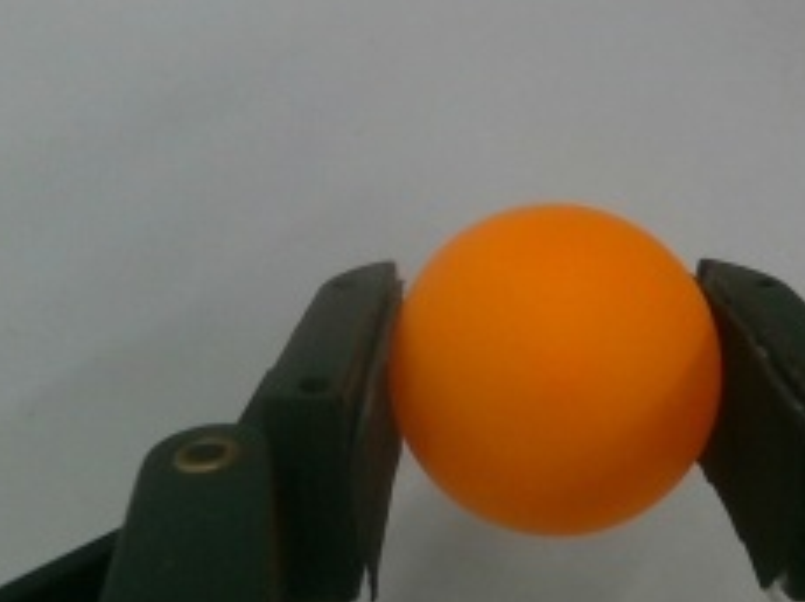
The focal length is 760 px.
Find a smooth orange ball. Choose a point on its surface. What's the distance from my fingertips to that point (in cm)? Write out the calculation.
Where the fingertips would meet: pixel (537, 327), depth: about 11.4 cm
Smooth orange ball: pixel (558, 341), depth: about 6.9 cm
Ahead = object depth - fingertip depth = 6.9 - 11.4 = -4.5 cm
Right of the fingertips: about -0.2 cm
Down from the fingertips: about -0.2 cm
Total distance = sqrt(ahead^2 + right^2 + down^2) = sqrt((-4.5)^2 + (-0.2)^2 + (-0.2)^2) = 4.5 cm
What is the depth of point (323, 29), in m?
0.20
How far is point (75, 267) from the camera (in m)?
0.15
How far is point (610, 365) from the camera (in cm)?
7.0
